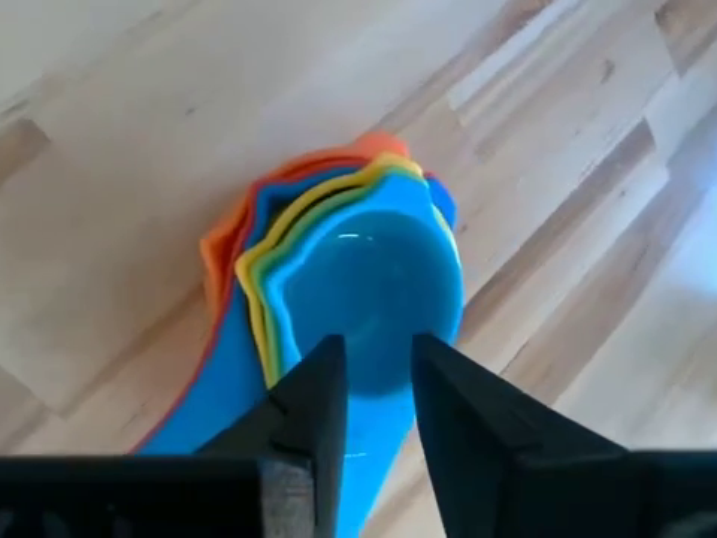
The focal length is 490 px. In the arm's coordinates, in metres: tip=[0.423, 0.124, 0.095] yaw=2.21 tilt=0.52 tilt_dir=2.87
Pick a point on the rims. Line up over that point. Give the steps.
Rims: pixel (366, 395)
Going straight down, the gripper lands at: (323, 327)
Offset right in the picture ≈ 0.011 m
Offset up in the picture ≈ -0.020 m
Picture right, in the arm's axes = (cos(yaw), sin(yaw)) = (cos(2.21), sin(2.21)) = (-0.597, 0.803)
Picture up, in the arm's axes = (-sin(yaw), cos(yaw)) = (-0.803, -0.597)
Move = offset right × picture right + offset up × picture up = 0.011 × (-0.597, 0.803) + (-0.020) × (-0.803, -0.597) = (0.009, 0.021) m
Target = tip + move = (0.423, 0.124) + (0.009, 0.021) = (0.432, 0.145) m
Distance to move = √(0.009² + 0.021²) = 0.023 m
Lined up before the move (within 0.02 m)? 0.023 ≥ 0.02, so no
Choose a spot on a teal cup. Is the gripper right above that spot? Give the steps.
Teal cup: pixel (374, 292)
Going straight down, the gripper lands at: (323, 327)
Offset right in the picture ≈ 0.016 m
Offset up in the picture ≈ 0.010 m
Picture right, in the arm's axes = (cos(yaw), sin(yaw)) = (cos(2.21), sin(2.21)) = (-0.597, 0.803)
Picture up, in the arm's axes = (-sin(yaw), cos(yaw)) = (-0.803, -0.597)
Move = offset right × picture right + offset up × picture up = 0.016 × (-0.597, 0.803) + 0.010 × (-0.803, -0.597) = (-0.018, 0.007) m
Target = tip + move = (0.423, 0.124) + (-0.018, 0.007) = (0.405, 0.131) m
Distance to move = √((-0.018)² + 0.007²) = 0.019 m
Lined up (within 0.02 m)? 0.019 < 0.02, so yes
